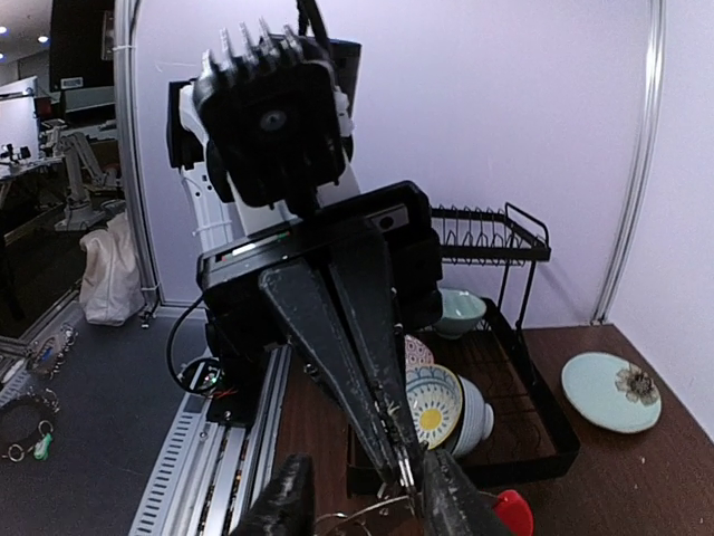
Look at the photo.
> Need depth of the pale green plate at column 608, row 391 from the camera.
0.527m
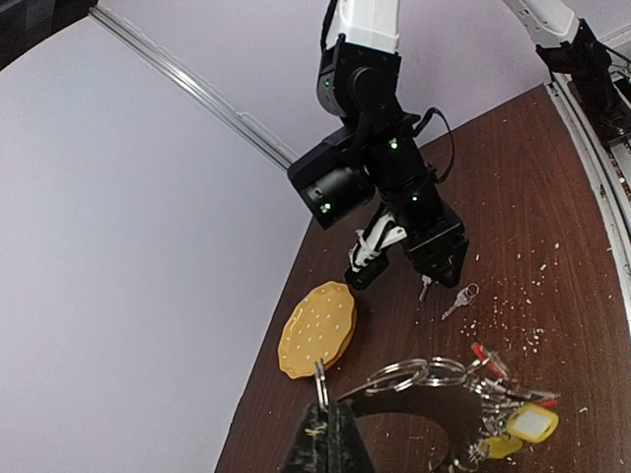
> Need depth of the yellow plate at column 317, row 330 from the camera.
0.597m
